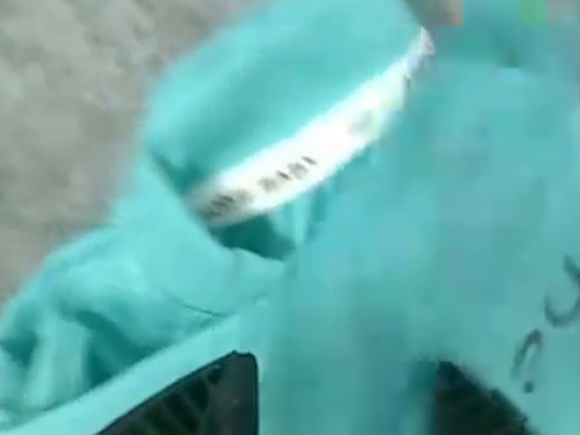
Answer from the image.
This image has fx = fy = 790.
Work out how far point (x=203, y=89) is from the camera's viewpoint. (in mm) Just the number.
145
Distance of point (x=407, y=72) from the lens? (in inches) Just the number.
5.8
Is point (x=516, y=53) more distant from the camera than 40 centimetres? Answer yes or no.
no
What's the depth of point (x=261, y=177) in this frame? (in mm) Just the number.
153
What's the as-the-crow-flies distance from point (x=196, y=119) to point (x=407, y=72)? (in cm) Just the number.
4.0
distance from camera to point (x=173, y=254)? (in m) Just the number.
0.157
